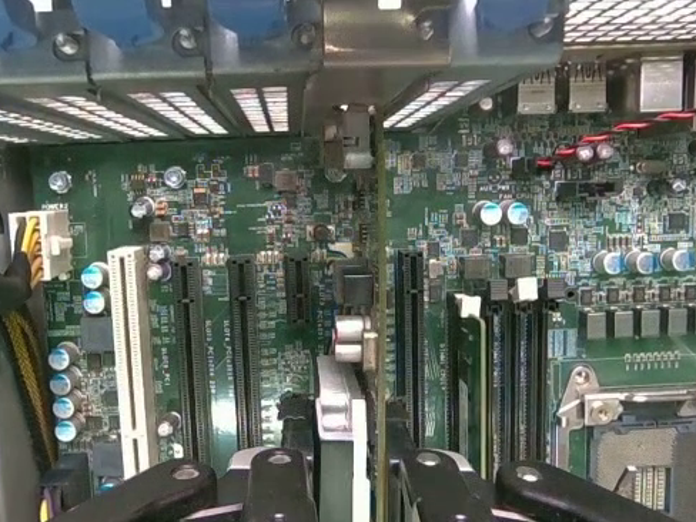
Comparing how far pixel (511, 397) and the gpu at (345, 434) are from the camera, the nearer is the gpu at (345, 434).
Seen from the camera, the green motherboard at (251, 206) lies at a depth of 20.4 cm.
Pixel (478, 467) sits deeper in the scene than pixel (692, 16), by 6.9 cm.
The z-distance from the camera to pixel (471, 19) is 9.7 cm.
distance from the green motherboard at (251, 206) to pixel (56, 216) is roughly 6.8 cm
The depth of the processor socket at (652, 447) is 22.8 cm.
